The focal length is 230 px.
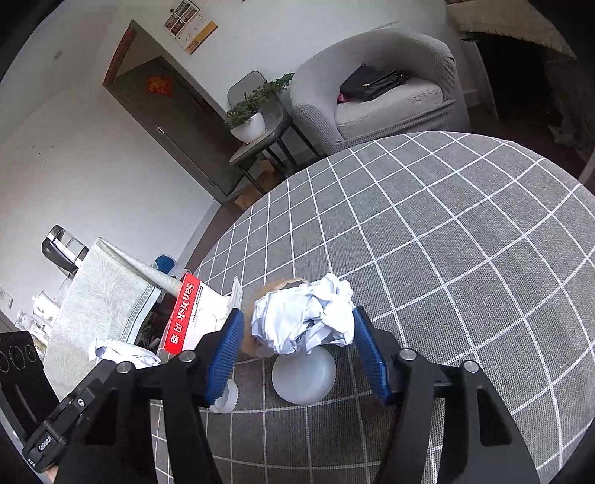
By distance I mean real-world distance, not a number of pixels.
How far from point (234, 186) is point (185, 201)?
650mm

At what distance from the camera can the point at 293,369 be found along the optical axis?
0.398 feet

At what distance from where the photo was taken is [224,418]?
13.2 centimetres

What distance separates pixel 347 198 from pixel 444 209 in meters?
0.096

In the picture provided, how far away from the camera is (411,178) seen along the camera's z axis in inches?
6.77

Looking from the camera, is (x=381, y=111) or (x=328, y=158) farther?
(x=381, y=111)

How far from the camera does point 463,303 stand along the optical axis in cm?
9.4

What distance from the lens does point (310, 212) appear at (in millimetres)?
232

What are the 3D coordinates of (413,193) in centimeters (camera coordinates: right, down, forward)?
(9.3, -4.6, 16.1)

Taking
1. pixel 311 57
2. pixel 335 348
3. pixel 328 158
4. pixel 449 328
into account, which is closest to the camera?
pixel 449 328

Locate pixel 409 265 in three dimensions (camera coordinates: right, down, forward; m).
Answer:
(0.069, 0.009, 0.129)

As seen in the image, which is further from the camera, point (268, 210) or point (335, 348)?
point (268, 210)

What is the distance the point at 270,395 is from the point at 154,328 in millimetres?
1346

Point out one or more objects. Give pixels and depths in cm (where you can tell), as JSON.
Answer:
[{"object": "grey armchair", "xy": [375, 89], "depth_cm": 77.2}, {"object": "small white cap", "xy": [227, 398]}, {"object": "red-and-white SanDisk card package", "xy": [193, 320], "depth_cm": 17.7}, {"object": "translucent round lid", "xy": [303, 376], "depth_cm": 11.5}, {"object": "brown cardboard scrap", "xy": [275, 289]}, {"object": "potted plant", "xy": [249, 123], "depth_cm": 118.3}]

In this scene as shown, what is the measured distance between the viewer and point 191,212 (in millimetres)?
2106

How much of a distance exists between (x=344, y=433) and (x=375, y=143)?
0.280 m

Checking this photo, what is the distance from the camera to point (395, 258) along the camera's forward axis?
0.138 m

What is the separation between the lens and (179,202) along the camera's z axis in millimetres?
1998
